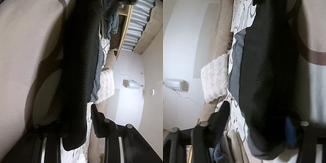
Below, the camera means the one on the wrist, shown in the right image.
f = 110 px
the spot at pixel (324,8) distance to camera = 2.4 inches
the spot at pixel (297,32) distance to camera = 4.2 inches
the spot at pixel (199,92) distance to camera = 53.1 inches
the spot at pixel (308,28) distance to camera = 3.5 inches
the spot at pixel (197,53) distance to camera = 51.5 inches
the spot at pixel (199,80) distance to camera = 52.7 inches
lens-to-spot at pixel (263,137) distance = 3.6 inches
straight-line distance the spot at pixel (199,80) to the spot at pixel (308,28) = 55.8 inches
